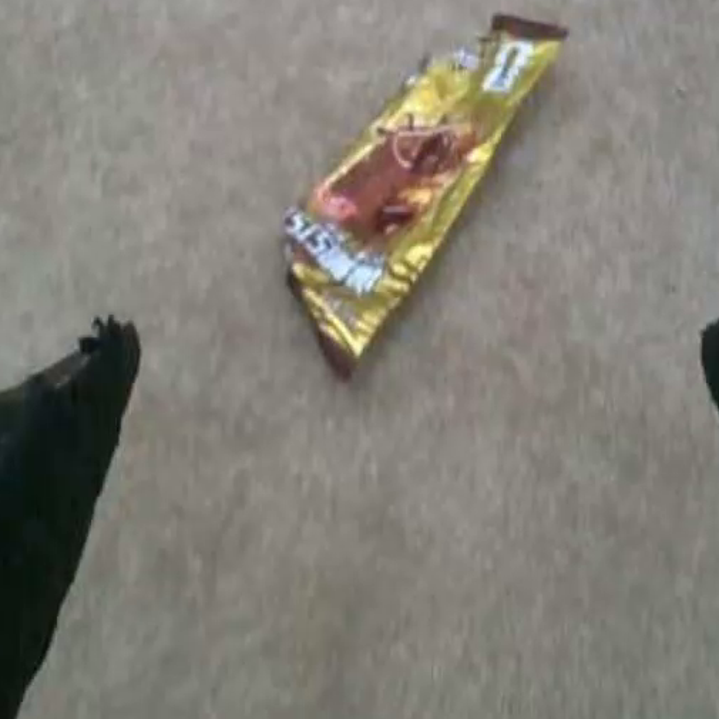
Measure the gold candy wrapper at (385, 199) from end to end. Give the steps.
Real span ~ 19.5 cm
Edge pixels: (307, 309), (516, 17)
Span in the image = sqrt((516 - 307)**2 + (309 - 17)**2) = 359 px
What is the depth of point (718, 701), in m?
0.27
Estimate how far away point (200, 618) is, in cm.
27.7
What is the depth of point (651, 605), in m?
0.29
